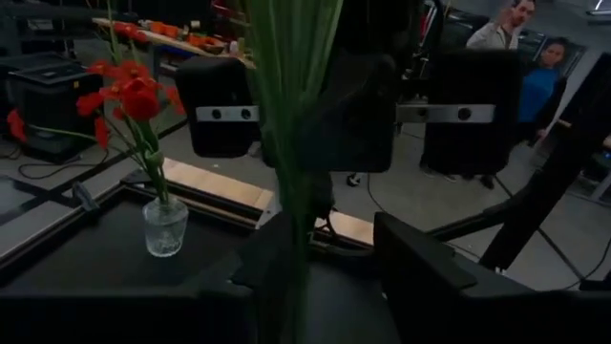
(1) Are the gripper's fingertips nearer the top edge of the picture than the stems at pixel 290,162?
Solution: No
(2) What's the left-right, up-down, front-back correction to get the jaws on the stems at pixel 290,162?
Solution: Left: 16 mm, up: 20 mm and forward: 12 mm
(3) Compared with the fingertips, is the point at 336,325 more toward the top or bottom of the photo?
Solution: Bottom
